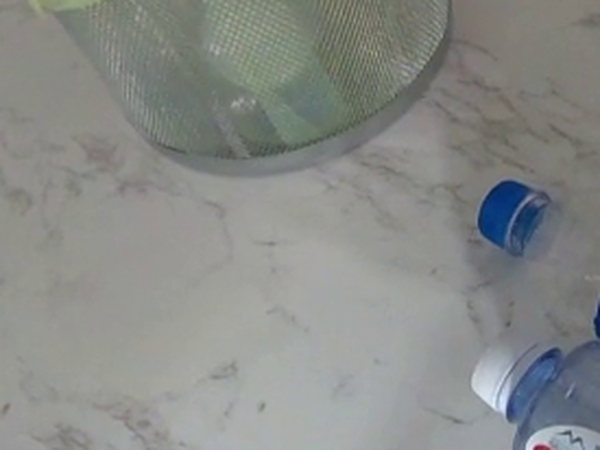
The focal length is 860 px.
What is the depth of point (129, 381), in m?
0.42
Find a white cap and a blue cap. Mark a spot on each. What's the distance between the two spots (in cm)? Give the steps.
White cap: pixel (516, 350), depth ≈ 32.4 cm
Blue cap: pixel (511, 208), depth ≈ 37.5 cm
Gap in the image plane ≈ 4.9 cm
Depth gap = 37.5 - 32.4 = 5.1 cm
Distance = sqrt(gap in the image plane^2 + depth gap^2) = sqrt(4.9^2 + 5.1^2) = 7.1 cm
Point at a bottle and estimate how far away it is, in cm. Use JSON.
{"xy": [583, 409], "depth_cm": 29.2}
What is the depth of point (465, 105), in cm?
46.5
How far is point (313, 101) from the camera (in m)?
0.43
